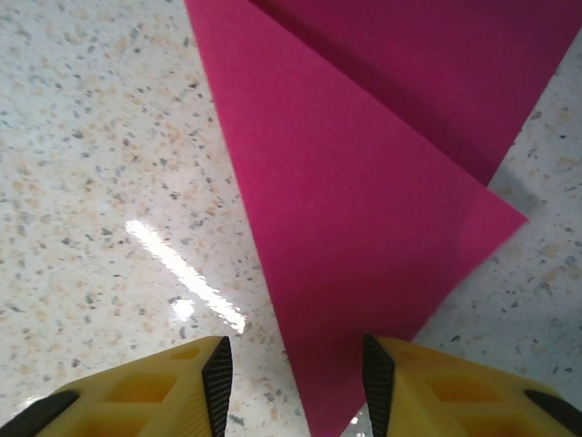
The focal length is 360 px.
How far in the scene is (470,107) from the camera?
3.98 inches

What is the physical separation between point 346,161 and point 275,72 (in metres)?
0.037

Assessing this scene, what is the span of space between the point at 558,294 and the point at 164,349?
12.4 cm

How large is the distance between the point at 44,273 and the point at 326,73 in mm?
126

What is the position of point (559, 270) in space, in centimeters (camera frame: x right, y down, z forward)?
(7.4, 1.4, 9.8)

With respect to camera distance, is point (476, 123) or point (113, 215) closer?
point (476, 123)

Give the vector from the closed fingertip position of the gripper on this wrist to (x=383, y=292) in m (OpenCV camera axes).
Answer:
(0.026, -0.013, 0.014)

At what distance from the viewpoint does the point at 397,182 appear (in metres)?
0.105

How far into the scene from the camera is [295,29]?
113 mm

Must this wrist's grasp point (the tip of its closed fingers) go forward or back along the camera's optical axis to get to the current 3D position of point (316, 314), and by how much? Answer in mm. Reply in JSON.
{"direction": "forward", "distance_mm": 18}

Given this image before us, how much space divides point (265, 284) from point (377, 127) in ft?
0.197

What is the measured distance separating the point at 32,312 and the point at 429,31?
170mm

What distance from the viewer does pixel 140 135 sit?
12.5cm

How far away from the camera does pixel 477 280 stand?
10.2cm

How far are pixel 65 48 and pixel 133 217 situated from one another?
6.9 centimetres

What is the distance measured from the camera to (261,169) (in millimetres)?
115

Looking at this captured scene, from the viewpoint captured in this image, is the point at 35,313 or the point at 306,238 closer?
the point at 306,238

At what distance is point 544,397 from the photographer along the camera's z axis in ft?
0.197

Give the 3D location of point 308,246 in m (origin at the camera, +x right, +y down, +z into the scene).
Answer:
(0.005, 0.008, 0.112)

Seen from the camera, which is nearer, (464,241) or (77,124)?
(464,241)

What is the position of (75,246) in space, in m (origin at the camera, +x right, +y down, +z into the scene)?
(-0.081, 0.009, 0.131)

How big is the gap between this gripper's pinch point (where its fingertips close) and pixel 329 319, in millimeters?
21

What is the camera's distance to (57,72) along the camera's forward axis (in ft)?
0.435

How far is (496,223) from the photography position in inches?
3.93

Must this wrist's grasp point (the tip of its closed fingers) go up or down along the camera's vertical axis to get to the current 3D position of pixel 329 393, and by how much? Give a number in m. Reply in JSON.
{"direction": "down", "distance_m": 0.019}
